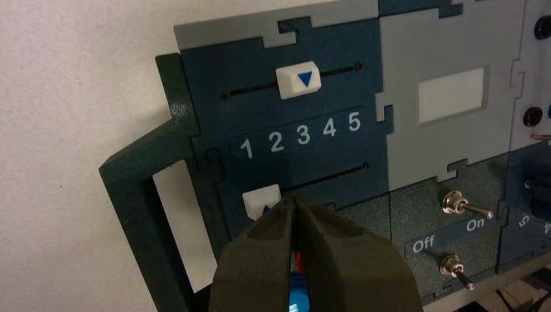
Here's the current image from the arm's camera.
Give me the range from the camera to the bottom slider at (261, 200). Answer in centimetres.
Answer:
Maybe 14 centimetres.
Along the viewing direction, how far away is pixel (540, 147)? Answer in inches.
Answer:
8 inches, roughly.
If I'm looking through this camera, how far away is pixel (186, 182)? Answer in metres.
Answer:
Somewhere near 0.22 metres.
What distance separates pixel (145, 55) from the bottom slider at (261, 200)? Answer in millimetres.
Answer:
My estimate is 132 millimetres.
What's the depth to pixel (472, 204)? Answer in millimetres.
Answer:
Looks like 184 millimetres.
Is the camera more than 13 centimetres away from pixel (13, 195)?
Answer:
yes
